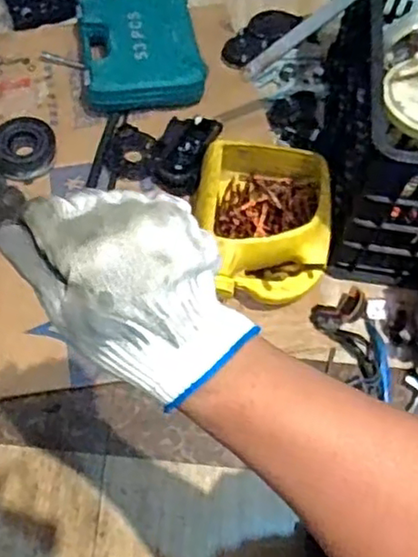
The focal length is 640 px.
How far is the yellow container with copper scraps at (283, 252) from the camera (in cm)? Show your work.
Endpoints: (263, 144), (264, 306)
Physical size ≈ 22.5 cm
Apparent size = √((264 − 263)² + (306 − 144)²) = 162 px
Distance from the camera = focal length × physical size / apparent size = 640 × 22.5 / 162 = 88.9 cm
